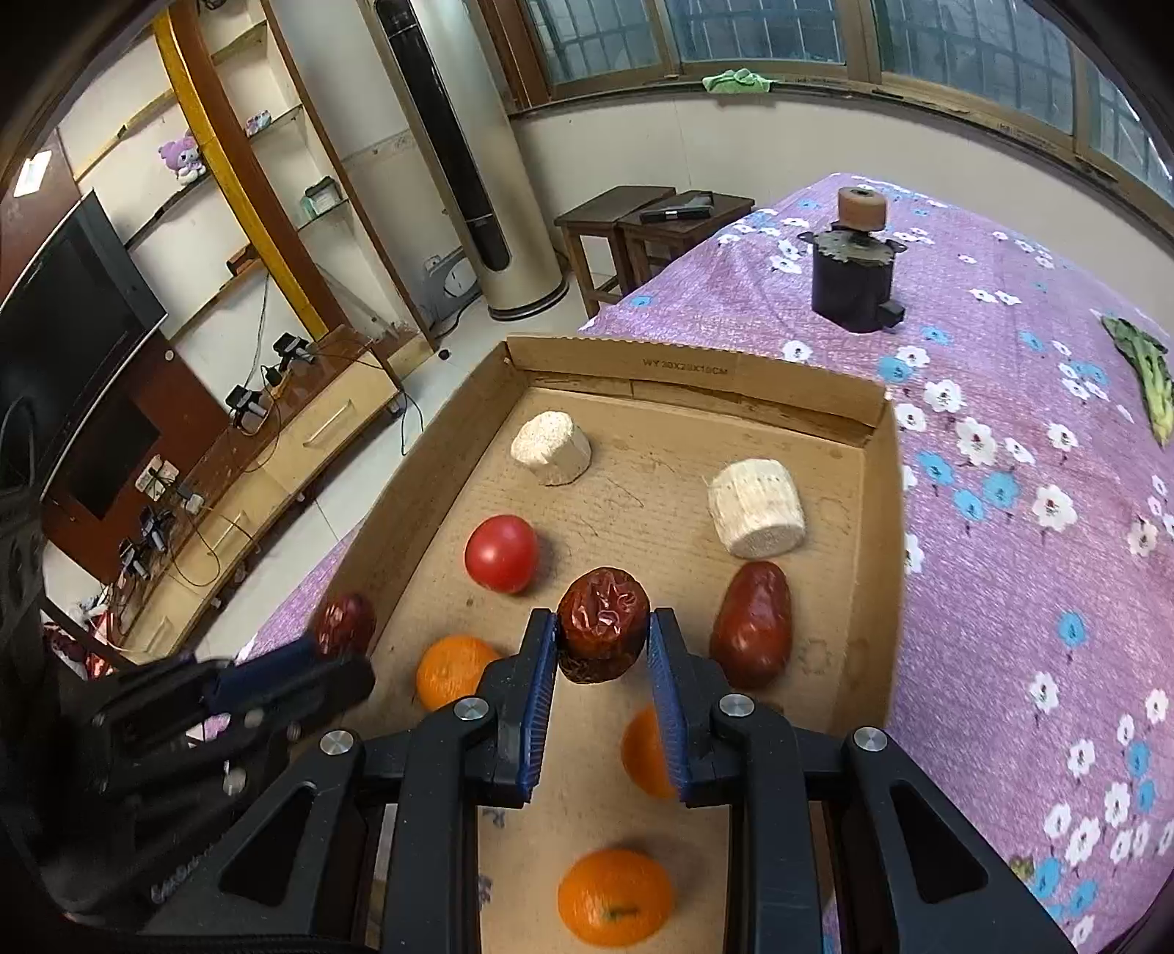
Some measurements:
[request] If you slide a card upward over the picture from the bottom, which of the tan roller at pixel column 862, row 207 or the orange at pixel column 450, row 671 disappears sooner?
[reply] the orange
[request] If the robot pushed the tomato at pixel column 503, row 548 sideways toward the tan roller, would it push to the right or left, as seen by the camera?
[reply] right
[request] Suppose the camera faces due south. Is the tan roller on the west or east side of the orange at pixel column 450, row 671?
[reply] west
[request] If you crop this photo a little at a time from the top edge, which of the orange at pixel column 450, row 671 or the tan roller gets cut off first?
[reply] the tan roller
